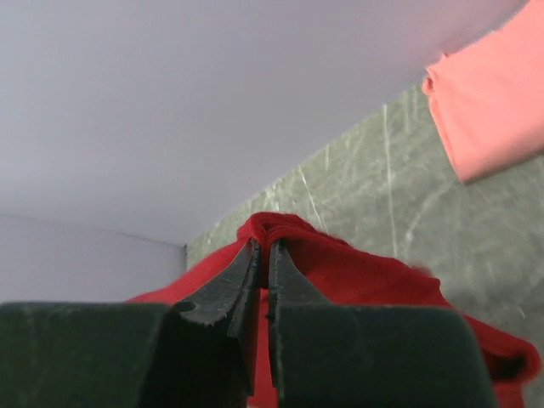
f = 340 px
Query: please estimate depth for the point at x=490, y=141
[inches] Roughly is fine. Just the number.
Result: 19
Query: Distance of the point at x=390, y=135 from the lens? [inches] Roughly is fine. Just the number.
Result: 25
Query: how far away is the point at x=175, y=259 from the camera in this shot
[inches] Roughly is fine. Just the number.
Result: 45
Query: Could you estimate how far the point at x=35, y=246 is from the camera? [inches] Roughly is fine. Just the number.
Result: 34
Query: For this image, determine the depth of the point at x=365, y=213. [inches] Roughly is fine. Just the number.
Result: 25
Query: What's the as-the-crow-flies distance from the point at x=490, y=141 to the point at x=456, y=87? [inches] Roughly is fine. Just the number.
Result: 5
